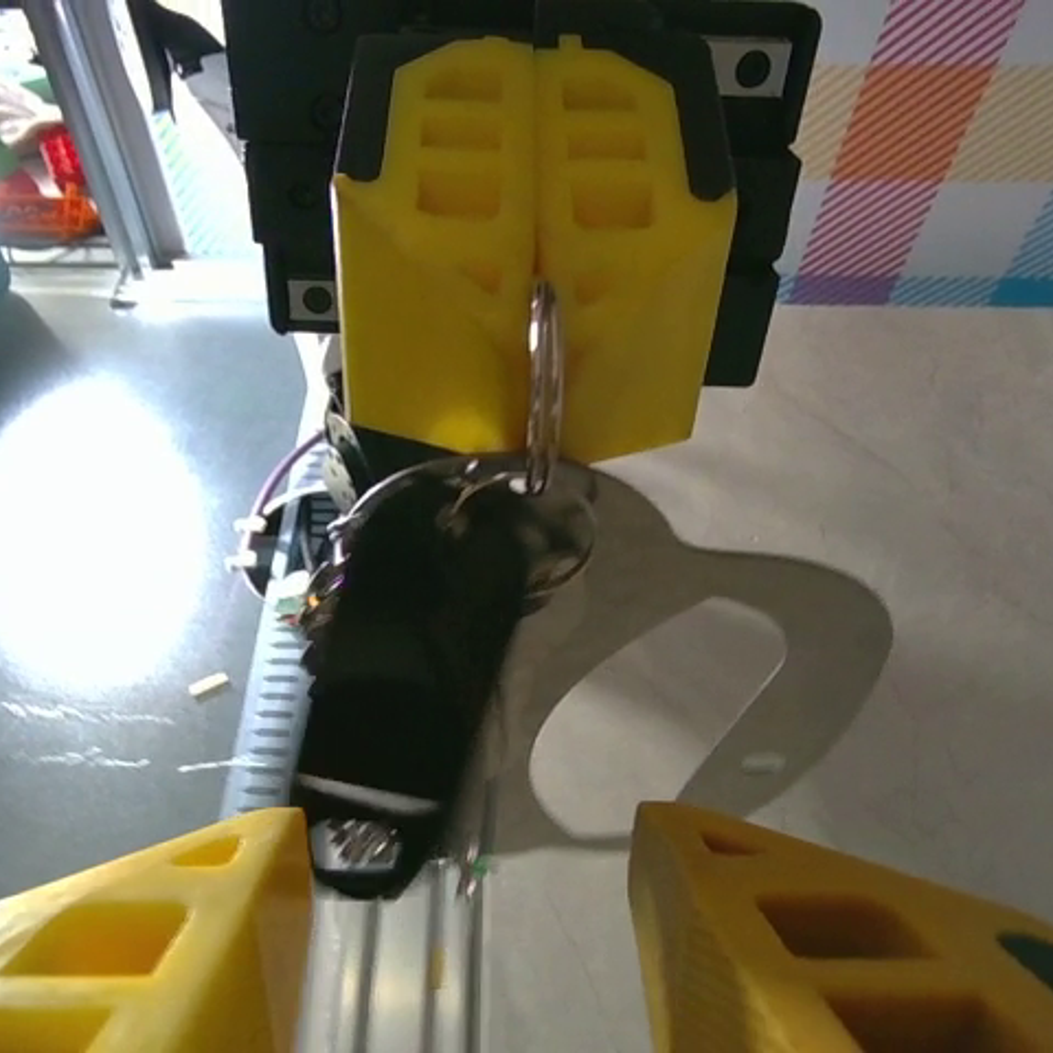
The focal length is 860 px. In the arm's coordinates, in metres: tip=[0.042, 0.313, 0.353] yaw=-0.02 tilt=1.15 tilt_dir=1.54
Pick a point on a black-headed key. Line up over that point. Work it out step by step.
Black-headed key: at (422, 659)
Going straight down, the gripper lands: below the image
Gap right in the image ~ -0.004 m
Gap up in the image ~ 0.017 m
Image right, in the arm's axes = (cos(yaw), sin(yaw)) = (cos(-0.02), sin(-0.02)) = (1.000, -0.020)
Image up, in the arm's axes = (-sin(yaw), cos(yaw)) = (0.020, 1.000)
Move = gap right * image right + gap up * image up = -0.004 * (1.000, -0.020) + 0.017 * (0.020, 1.000) = (-0.004, 0.017) m
Target = tip + move = (0.042, 0.313) + (-0.004, 0.017) = (0.038, 0.330) m
Distance to move = sqrt((-0.004)**2 + 0.017**2) = 0.017 m
Lined up to begin with (within 0.02 m)? 0.017 < 0.02, so yes
